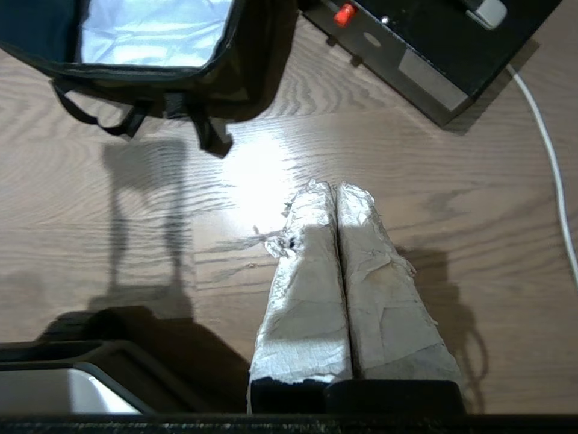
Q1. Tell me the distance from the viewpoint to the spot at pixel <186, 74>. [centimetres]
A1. ~44.2 cm.

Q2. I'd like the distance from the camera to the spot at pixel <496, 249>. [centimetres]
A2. ~56.2 cm.

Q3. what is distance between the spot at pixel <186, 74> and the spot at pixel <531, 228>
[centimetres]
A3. ~51.9 cm.

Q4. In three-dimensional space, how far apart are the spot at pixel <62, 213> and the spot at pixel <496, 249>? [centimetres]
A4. ~67.3 cm.

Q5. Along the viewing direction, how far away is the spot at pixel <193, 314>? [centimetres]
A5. ~60.3 cm.

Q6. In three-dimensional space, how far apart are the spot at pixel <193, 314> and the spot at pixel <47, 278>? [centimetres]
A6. ~24.5 cm.

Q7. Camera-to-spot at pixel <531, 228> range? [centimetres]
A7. ~55.8 cm.

